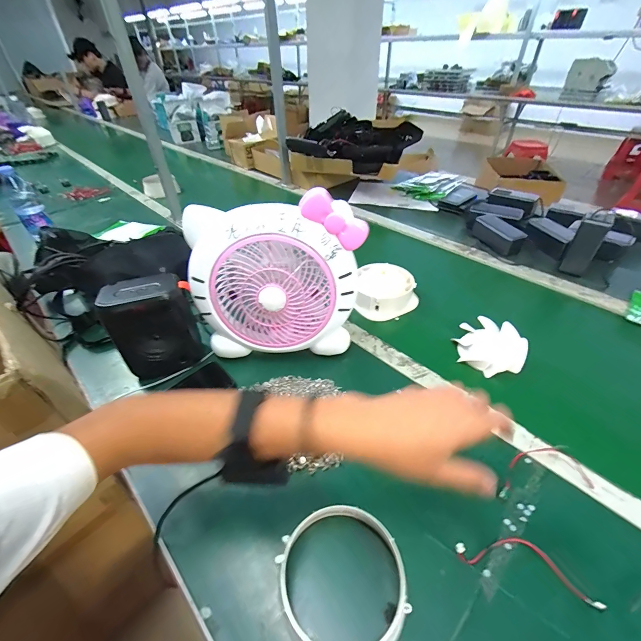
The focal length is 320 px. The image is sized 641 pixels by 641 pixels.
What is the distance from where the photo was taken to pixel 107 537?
0.570 m

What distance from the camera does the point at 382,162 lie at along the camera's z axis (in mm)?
1006

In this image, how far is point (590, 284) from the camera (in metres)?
0.718

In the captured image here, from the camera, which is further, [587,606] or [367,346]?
[367,346]

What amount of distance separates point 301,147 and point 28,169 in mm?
1026

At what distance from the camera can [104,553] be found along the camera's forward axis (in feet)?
1.879

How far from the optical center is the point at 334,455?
0.431 m

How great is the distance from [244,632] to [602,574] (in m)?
0.373

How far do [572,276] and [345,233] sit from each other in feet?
1.978

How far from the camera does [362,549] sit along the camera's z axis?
1.136 ft

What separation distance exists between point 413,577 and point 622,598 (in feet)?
0.680

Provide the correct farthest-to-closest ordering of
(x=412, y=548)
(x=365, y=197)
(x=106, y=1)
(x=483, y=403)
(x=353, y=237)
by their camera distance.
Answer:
(x=365, y=197) > (x=106, y=1) > (x=353, y=237) > (x=412, y=548) > (x=483, y=403)

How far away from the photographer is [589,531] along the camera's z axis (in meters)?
0.368

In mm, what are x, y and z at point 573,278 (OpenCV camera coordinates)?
(572, -96, 729)

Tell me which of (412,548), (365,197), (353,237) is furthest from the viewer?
(365,197)

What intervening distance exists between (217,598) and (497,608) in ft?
0.920

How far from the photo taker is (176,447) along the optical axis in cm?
27.8

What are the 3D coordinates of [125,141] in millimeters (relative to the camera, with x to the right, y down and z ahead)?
(-1001, -922, 1656)

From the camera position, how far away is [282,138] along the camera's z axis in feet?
3.434

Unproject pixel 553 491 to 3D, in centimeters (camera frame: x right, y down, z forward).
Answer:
(28.7, 21.1, 39.6)

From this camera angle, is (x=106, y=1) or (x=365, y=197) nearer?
(x=106, y=1)

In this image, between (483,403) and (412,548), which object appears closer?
(483,403)

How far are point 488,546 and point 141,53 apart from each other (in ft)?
7.920
